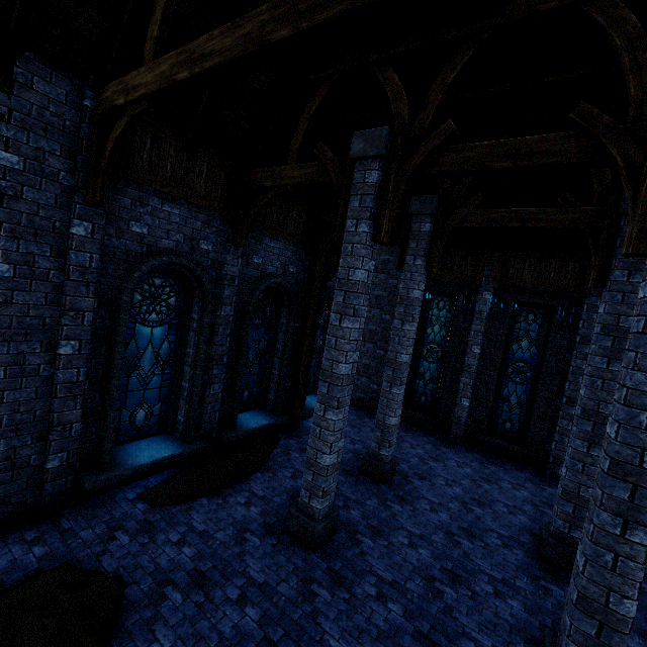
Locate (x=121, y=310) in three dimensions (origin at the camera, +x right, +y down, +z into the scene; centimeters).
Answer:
(-356, -22, 571)

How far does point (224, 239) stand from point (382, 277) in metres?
7.81

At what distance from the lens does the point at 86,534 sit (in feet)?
17.3

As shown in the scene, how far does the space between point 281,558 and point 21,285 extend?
19.3 feet

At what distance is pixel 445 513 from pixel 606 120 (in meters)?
7.72

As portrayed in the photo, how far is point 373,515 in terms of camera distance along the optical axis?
275 inches

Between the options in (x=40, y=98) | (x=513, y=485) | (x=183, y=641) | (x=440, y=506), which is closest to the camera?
(x=183, y=641)

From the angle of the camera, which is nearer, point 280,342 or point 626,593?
point 626,593

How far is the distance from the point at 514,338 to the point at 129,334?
11.6 m

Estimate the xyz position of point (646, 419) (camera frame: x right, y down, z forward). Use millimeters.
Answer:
(3491, 1032, 3496)

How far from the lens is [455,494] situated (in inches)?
328

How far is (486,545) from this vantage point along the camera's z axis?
260 inches

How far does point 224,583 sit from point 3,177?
6544mm

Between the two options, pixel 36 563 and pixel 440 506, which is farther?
pixel 440 506

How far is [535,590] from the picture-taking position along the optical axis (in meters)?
5.64

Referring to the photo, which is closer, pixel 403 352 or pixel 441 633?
pixel 441 633

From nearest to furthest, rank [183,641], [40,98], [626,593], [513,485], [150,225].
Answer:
[626,593]
[183,641]
[40,98]
[150,225]
[513,485]

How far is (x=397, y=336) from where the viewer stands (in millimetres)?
8188

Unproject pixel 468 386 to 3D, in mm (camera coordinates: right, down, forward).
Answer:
(5220, 2274, 11641)

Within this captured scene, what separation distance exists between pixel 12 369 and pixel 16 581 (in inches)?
113

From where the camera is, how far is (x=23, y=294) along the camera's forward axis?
4785mm

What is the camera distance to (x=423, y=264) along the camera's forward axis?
7.94m

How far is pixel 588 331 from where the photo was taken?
9.83m
